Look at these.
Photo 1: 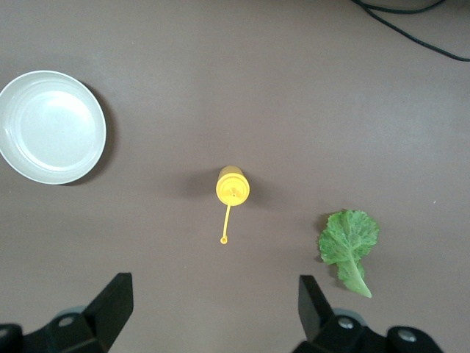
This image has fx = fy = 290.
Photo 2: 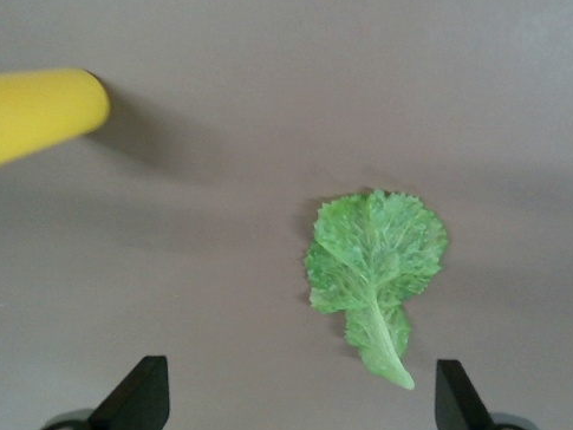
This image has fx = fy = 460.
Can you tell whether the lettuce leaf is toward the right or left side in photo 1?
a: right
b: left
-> a: right
